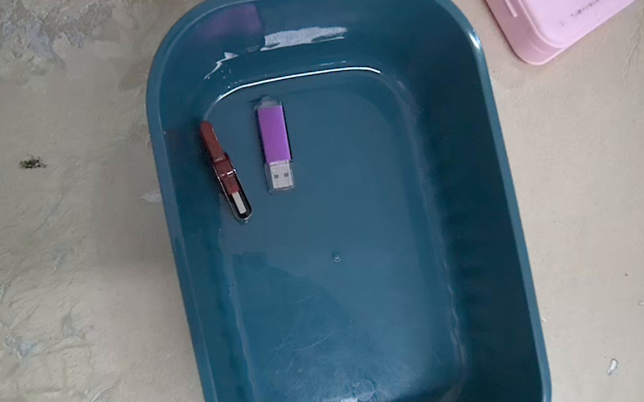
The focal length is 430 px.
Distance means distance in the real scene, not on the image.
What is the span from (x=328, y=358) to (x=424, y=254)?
0.278ft

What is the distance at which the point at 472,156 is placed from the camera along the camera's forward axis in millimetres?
233

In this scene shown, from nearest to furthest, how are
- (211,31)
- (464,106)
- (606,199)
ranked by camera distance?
(211,31), (464,106), (606,199)

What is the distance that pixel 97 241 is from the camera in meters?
0.243

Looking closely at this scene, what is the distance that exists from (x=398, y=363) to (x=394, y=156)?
121mm

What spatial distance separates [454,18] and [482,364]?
179mm

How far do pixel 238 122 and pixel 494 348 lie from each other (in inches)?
7.59

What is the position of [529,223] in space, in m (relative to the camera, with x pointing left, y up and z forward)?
(-0.139, -0.015, 0.281)

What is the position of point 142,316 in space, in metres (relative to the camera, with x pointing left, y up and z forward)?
(0.102, -0.062, 0.240)

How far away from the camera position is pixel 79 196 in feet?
0.805

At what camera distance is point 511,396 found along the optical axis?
8.52 inches

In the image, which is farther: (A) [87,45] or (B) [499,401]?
(A) [87,45]

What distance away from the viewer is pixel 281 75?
266 mm

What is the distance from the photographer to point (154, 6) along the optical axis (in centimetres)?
26.6

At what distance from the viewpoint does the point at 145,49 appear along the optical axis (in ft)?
0.860

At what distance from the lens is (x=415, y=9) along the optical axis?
0.744 feet

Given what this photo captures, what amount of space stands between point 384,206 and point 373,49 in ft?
0.284

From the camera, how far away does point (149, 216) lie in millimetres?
249

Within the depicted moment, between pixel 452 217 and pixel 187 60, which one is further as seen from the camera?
pixel 452 217

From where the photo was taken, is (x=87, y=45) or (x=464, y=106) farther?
(x=87, y=45)

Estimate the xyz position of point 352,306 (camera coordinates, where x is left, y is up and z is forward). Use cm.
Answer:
(-1.9, -6.1, 25.4)

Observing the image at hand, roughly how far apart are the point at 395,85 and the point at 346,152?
2.03 inches

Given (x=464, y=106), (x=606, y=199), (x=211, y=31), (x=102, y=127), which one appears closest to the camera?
(x=211, y=31)
